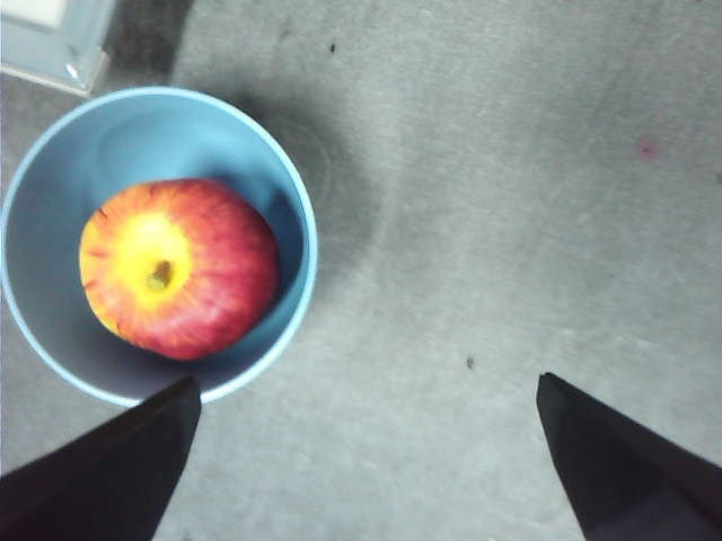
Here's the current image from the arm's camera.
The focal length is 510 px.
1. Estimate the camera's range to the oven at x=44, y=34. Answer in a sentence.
Relative to the camera, the oven at x=44, y=34 sits at a depth of 23 cm.
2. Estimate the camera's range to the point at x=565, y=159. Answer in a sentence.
Relative to the camera, the point at x=565, y=159 sits at a depth of 25 cm.
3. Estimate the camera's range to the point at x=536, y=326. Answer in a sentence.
Relative to the camera, the point at x=536, y=326 sits at a depth of 25 cm.
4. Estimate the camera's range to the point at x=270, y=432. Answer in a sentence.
Relative to the camera, the point at x=270, y=432 sits at a depth of 25 cm.
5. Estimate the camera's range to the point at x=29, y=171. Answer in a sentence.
Relative to the camera, the point at x=29, y=171 sits at a depth of 19 cm.
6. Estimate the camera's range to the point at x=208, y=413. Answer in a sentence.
Relative to the camera, the point at x=208, y=413 sits at a depth of 25 cm.
